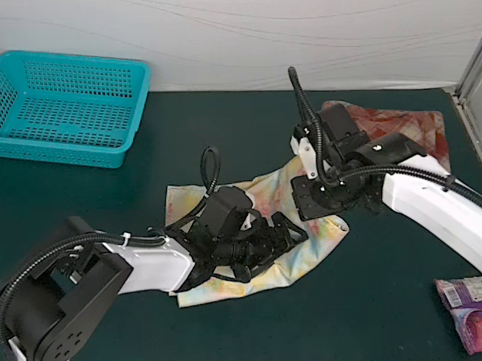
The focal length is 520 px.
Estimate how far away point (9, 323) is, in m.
0.51
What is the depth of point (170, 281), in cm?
66.0
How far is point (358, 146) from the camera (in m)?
0.68
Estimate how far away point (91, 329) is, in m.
0.51
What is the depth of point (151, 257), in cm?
60.7
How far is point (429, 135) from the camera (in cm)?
113.7
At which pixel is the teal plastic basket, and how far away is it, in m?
(54, 109), 1.205 m
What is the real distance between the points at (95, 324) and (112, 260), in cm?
6.5
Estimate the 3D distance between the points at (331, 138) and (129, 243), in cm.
29.7
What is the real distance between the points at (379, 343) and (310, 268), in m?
0.17
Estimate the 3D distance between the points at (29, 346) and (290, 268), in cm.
51.4
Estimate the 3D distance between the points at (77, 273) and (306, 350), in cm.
49.0
